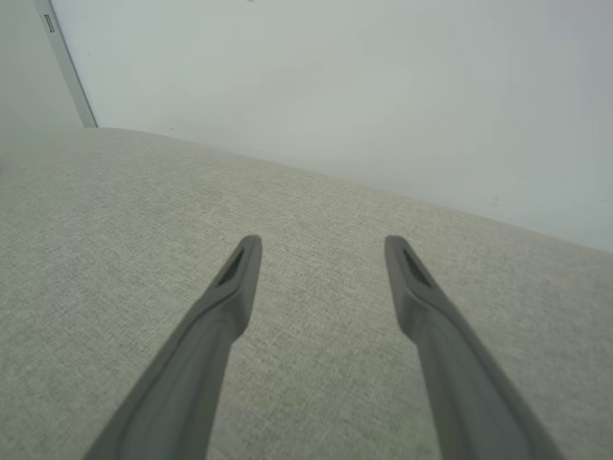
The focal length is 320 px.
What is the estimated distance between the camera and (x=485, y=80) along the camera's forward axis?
0.33 m

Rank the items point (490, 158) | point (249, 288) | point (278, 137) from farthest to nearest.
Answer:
point (278, 137), point (490, 158), point (249, 288)

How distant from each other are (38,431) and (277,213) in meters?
0.18

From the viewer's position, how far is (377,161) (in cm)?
44.6

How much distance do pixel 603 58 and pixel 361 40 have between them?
251 millimetres

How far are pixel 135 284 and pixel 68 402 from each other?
6.8 centimetres

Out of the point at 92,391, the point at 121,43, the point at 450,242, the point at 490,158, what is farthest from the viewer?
the point at 121,43

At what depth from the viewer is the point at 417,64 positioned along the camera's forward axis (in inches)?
14.14

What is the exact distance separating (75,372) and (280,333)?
0.09 metres

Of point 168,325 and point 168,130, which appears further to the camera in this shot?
point 168,130

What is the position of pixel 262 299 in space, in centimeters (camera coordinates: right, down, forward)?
(-2.4, 3.8, 17.4)

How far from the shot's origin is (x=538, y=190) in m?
0.35

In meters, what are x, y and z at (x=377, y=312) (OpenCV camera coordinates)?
(0.038, 0.044, 0.166)

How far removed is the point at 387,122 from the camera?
0.41 meters

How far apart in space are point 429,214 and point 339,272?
112 mm

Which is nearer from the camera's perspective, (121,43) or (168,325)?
(168,325)

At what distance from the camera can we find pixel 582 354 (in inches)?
5.58

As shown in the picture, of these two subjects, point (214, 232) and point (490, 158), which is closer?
point (214, 232)

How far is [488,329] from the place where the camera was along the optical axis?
155 mm

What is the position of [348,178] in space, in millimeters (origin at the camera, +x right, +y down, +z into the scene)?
(66, -81, 487)

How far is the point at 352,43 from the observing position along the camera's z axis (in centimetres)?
38.9

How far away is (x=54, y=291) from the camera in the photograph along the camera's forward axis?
0.18m

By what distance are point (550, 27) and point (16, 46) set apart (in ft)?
3.25
